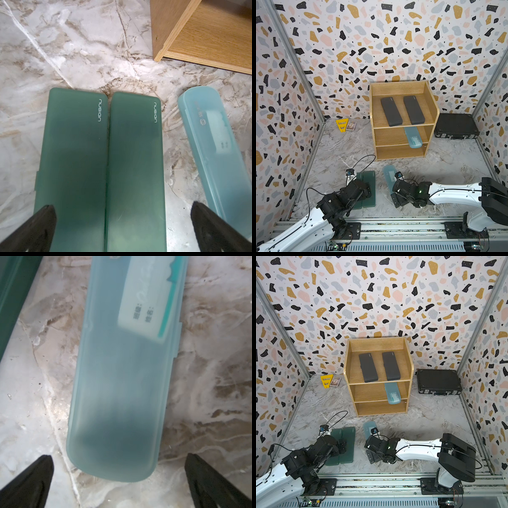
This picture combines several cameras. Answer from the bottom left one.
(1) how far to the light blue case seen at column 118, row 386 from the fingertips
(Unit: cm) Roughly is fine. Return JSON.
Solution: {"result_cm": 5}
